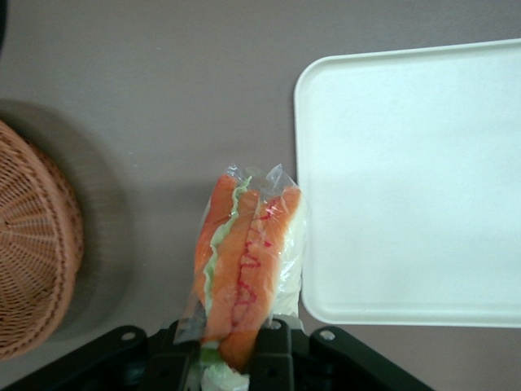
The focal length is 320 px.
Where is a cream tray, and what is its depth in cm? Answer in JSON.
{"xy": [406, 179], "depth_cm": 30.5}
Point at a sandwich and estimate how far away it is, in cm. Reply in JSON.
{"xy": [247, 261], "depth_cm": 12.7}
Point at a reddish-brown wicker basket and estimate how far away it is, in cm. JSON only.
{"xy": [32, 244], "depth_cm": 35.6}
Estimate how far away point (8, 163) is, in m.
0.339
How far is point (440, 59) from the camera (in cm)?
28.2
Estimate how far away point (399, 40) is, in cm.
28.4
